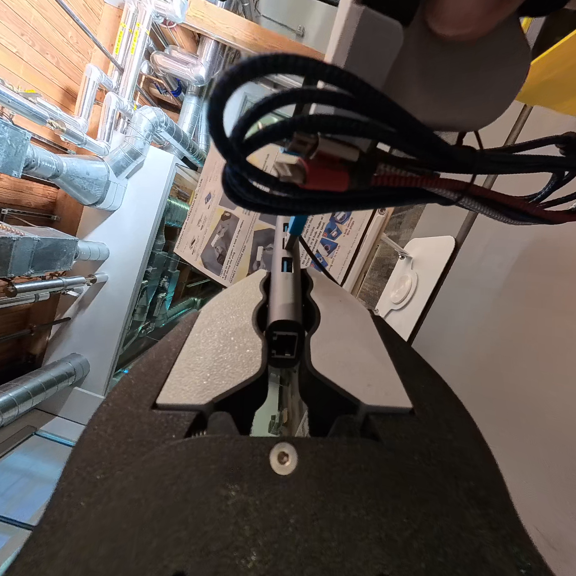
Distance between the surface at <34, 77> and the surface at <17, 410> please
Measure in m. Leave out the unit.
2.85
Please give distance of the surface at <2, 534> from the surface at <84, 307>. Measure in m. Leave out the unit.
1.91
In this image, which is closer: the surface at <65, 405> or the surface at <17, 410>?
surface at <17, 410>
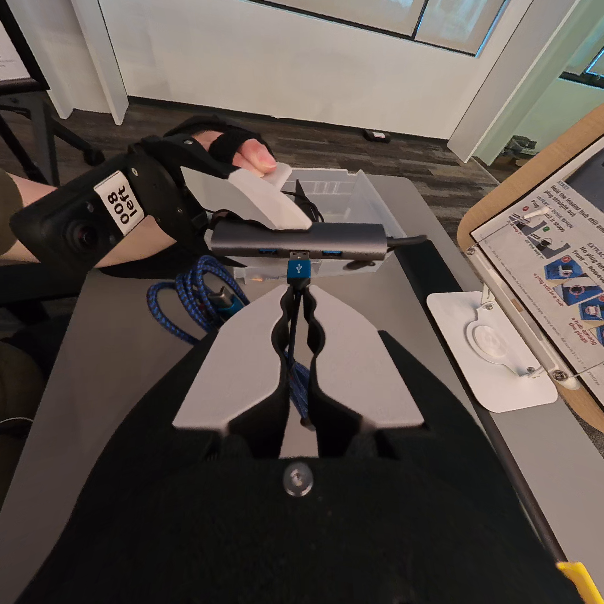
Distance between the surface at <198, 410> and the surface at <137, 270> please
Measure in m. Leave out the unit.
0.42
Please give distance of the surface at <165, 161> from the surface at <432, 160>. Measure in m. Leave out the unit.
3.28
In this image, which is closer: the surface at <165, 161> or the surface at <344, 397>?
surface at <344, 397>
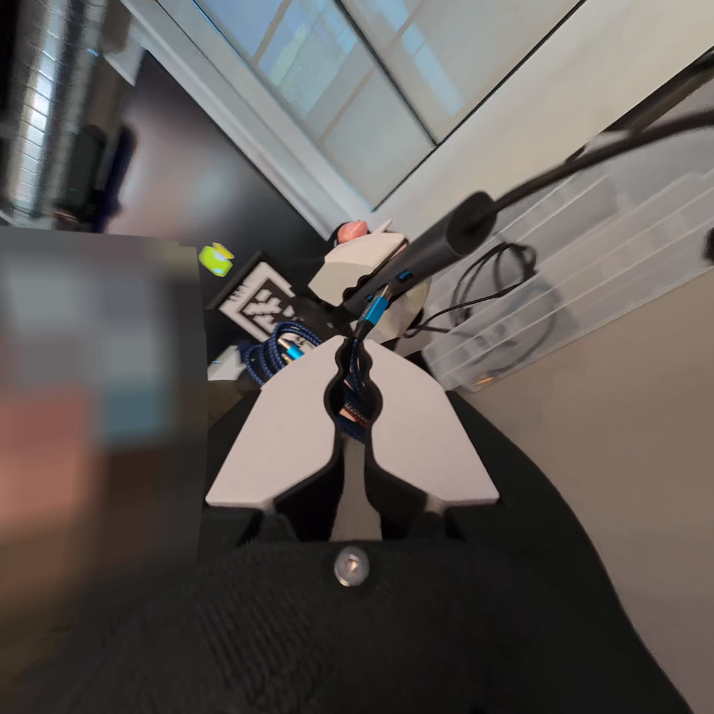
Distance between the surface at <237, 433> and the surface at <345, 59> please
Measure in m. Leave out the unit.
3.01
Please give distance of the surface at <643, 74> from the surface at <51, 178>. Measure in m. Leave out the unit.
4.24
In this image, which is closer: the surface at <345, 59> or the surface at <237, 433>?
surface at <237, 433>
